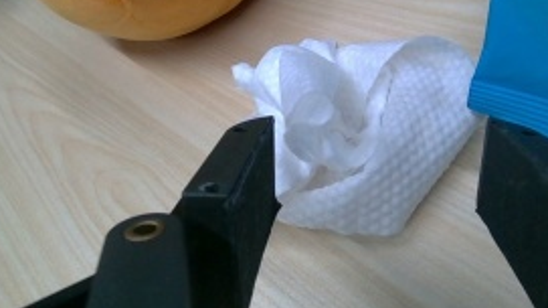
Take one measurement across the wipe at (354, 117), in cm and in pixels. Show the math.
Physical size ≈ 7.1 cm
Opposite edges: (353, 44), (357, 233)
Size in the image = √((357 − 353)² + (233 − 44)²) = 189 px
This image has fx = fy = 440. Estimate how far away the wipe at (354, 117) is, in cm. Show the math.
Depth = focal length × physical size / size in the image = 440 × 7.1 / 189 = 16.5 cm
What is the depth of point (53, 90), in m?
0.255
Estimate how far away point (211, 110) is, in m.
0.208
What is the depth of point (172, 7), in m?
0.203
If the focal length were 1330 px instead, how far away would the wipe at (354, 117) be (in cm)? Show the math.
Depth = focal length × physical size / size in the image = 1330 × 7.1 / 189 = 50.0 cm
